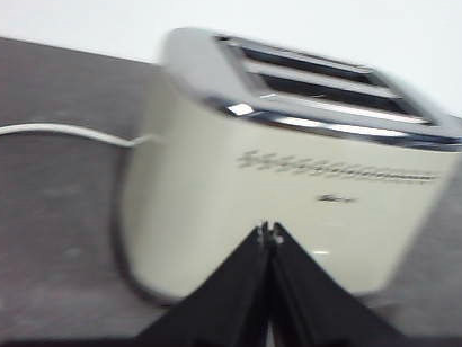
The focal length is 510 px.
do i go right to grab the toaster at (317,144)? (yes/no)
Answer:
Yes
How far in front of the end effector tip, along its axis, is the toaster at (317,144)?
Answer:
About 19.7 cm
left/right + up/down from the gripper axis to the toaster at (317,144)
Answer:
Right: 3.2 cm, then down: 5.0 cm
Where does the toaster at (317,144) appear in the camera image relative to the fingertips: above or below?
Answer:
Above
